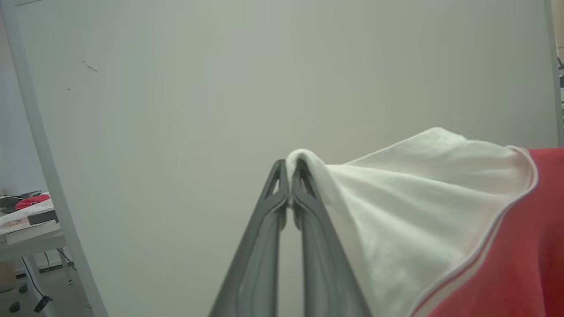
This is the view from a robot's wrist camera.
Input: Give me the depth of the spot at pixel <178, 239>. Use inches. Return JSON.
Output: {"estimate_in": 17.0}
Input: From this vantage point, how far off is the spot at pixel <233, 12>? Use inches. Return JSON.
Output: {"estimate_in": 15.3}
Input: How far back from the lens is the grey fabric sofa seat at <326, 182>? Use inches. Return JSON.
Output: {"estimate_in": null}
